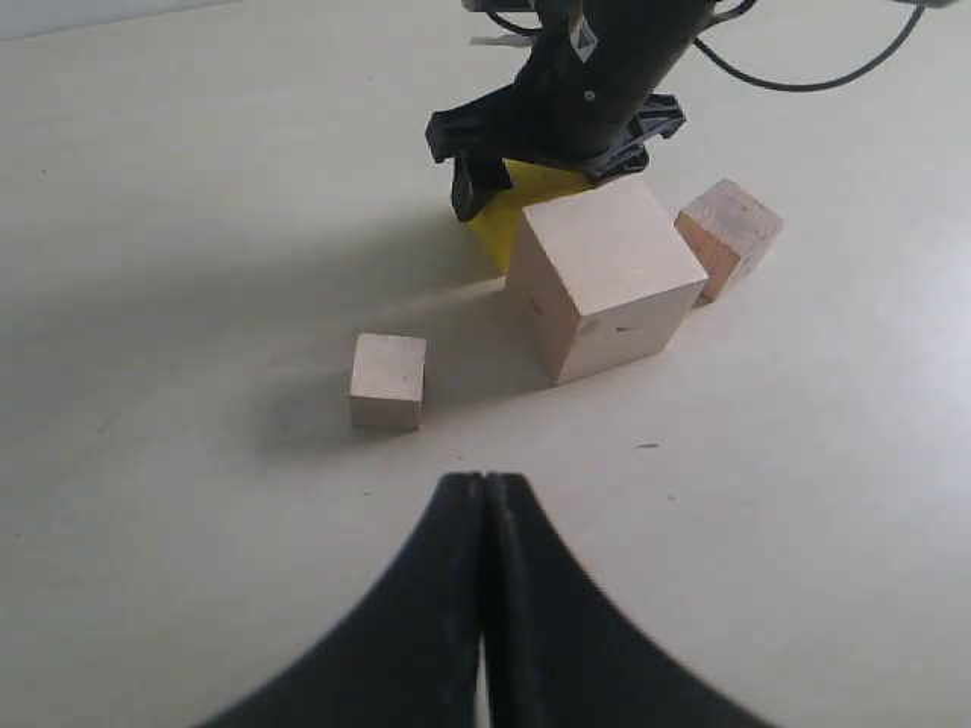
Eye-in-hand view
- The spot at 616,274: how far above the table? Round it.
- 8 cm.
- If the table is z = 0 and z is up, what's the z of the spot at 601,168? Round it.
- 8 cm.
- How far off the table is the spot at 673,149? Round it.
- 0 cm.
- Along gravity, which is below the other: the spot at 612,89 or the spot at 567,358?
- The spot at 567,358.
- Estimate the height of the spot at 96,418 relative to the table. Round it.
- 0 cm.
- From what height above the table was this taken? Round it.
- 40 cm.
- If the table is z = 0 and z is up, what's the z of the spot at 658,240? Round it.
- 8 cm.
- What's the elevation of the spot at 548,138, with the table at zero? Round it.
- 11 cm.
